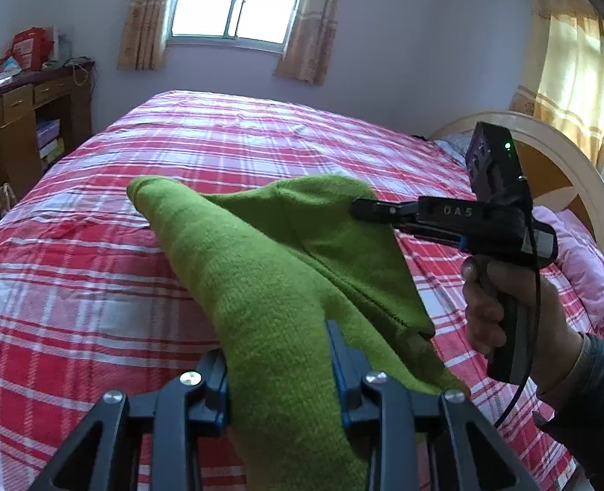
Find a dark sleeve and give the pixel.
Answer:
[595, 403]

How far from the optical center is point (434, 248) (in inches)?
16.32

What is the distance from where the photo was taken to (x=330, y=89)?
1.918 m

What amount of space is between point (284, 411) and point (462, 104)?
2.211m

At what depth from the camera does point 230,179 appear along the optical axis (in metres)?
0.408

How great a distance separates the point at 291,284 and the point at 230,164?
1.305 ft

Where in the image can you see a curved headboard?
(561,166)

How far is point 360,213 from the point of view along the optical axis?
21.6cm

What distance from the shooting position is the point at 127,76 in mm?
1424

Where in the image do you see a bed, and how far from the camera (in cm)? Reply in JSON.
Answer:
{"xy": [73, 267], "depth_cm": 18.5}

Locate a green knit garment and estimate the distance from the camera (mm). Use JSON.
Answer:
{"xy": [273, 293], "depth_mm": 99}

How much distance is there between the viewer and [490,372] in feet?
0.520

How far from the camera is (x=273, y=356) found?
81 millimetres

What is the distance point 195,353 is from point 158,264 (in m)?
0.101

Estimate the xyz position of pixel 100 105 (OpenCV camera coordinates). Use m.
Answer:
(-1.592, -1.173, 1.469)

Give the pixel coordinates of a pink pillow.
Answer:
(582,263)

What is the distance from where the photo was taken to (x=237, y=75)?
67.55 inches

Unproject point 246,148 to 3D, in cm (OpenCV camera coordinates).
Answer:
(-11.7, -21.1, 54.1)

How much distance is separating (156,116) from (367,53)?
6.281 feet

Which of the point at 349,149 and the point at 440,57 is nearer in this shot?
the point at 349,149

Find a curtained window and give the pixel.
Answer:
(237,2)

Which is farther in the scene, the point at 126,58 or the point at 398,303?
the point at 126,58

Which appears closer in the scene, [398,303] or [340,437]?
[340,437]
